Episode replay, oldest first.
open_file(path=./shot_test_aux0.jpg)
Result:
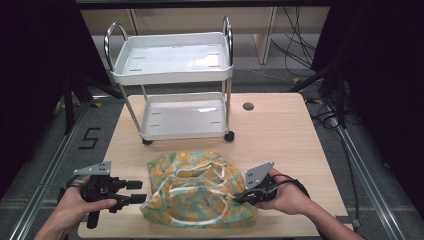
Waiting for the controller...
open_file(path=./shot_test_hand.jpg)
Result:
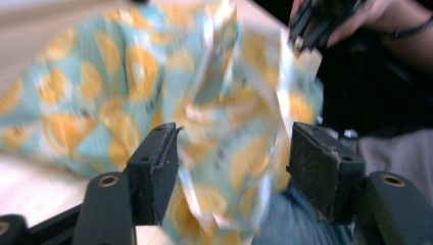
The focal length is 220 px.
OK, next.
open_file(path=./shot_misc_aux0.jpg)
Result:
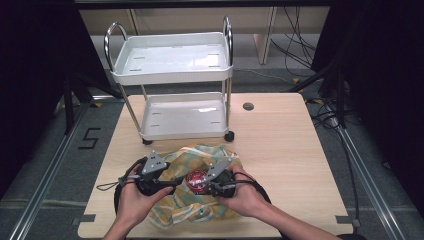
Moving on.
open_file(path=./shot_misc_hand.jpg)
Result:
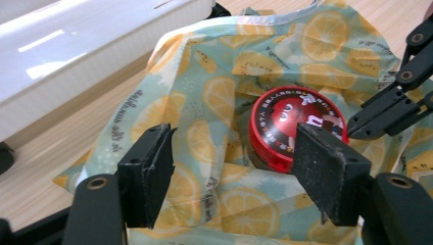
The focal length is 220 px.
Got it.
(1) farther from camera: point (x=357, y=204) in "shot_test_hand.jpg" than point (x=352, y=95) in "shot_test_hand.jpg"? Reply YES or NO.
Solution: NO
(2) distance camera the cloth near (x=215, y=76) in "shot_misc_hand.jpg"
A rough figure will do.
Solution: 19cm
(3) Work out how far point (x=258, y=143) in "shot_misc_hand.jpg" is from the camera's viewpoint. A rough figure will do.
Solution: 15cm
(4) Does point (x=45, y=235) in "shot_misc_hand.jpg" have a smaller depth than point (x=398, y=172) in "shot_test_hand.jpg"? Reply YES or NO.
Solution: YES
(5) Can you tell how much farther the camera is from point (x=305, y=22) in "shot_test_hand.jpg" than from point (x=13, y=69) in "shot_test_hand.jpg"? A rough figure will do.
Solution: 10cm
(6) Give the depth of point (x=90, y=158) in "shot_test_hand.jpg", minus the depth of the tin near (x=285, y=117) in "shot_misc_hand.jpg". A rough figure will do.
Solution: 3cm
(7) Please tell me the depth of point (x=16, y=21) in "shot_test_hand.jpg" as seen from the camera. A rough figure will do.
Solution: 25cm
